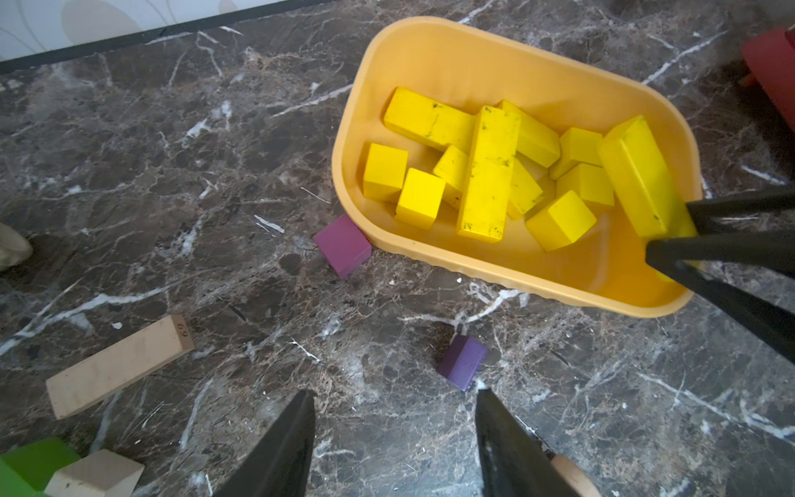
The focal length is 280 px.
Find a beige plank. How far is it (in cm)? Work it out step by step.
Position in the image: (139, 354)
Edges: (108, 347), (129, 385)
Apparent size = √((129 - 108)² + (385 - 347)²) = 43 px
Real size ≈ 2.6 cm
Distance from the camera = focal length · real size / apparent size = 280 · 2.6 / 43 = 16.9 cm
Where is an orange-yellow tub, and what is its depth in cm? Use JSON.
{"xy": [468, 68], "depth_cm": 22.2}
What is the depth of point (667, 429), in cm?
21.5
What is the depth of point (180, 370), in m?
0.19
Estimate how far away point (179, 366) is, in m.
0.19
